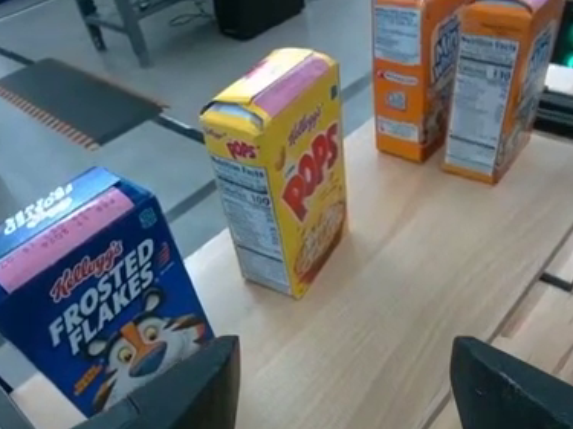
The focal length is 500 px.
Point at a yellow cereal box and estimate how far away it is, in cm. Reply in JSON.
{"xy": [271, 118], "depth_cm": 22.7}
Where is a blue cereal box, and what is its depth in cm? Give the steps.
Location: (75, 278)
Edge pixels: (13, 342), (172, 239)
Apparent span = √((172 - 13)² + (342 - 239)²) = 189 px
Physical span ≈ 7.1 cm
Depth = focal length × physical span / apparent span = 500 × 7.1 / 189 = 18.8 cm
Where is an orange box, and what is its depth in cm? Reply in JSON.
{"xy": [414, 20], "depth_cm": 31.3}
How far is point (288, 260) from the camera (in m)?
0.283
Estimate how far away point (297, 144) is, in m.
0.251
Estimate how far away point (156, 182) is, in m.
2.245
